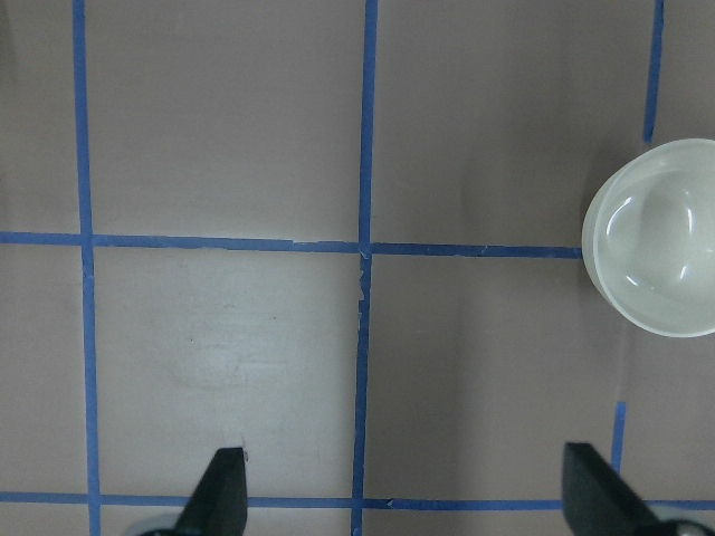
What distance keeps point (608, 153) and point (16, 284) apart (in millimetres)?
525

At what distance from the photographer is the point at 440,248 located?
458 mm

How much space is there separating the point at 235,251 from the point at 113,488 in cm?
25.4

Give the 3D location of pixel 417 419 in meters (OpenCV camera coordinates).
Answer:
(0.047, 0.141, 0.482)

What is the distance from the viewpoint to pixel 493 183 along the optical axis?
45.0 centimetres

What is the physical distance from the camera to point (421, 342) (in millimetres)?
471

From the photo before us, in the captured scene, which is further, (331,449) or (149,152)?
(331,449)

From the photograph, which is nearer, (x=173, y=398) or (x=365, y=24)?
(x=365, y=24)

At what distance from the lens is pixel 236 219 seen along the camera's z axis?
0.449 metres

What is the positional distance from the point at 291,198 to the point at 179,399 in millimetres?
209

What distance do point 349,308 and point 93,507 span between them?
30.6cm

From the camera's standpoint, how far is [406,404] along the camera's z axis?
48.0 cm

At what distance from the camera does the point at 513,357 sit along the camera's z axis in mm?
476

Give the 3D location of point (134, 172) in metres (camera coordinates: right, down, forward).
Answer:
(-0.196, -0.079, 0.440)

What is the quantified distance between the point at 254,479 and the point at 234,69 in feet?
1.195

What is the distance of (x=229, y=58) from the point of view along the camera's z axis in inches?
16.79

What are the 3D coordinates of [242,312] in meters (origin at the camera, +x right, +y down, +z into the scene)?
(-0.109, 0.040, 0.462)

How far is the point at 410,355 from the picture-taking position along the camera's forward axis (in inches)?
18.60

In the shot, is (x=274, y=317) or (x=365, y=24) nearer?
(x=365, y=24)

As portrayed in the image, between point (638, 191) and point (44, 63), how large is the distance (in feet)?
1.674

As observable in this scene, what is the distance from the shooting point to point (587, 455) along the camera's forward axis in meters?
0.130
